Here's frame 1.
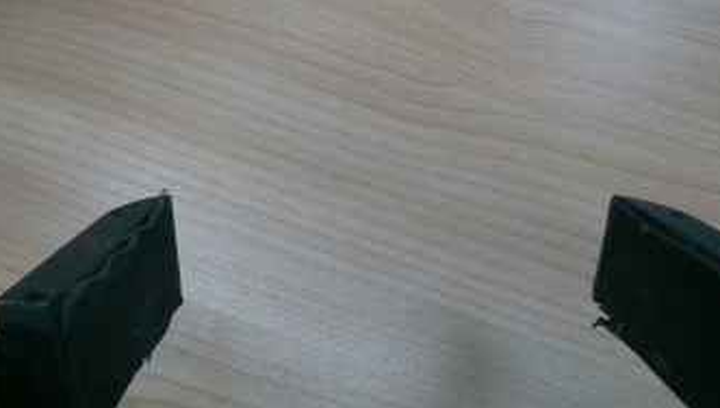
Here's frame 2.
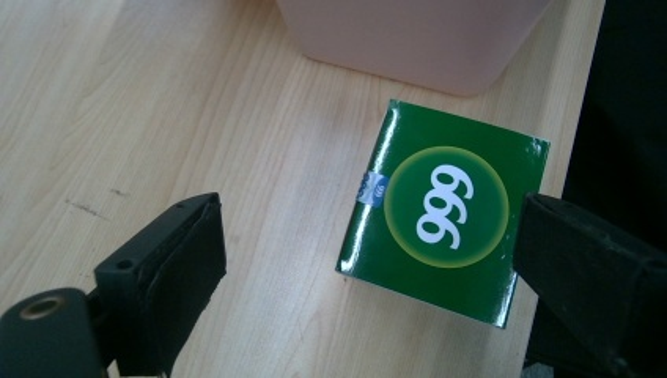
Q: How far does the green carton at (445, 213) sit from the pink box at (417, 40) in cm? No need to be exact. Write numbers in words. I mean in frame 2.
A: ten centimetres
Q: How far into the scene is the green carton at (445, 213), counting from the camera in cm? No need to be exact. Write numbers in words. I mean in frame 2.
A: fifteen centimetres
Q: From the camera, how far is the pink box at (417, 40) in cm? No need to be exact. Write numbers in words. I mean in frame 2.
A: nineteen centimetres
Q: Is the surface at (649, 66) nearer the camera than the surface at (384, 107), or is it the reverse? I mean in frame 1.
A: the surface at (384, 107)
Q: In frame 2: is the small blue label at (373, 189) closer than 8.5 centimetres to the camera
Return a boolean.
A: false
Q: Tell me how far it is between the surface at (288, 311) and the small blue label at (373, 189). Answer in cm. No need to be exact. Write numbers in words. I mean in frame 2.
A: eleven centimetres
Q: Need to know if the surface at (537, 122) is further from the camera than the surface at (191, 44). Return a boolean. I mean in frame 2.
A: false
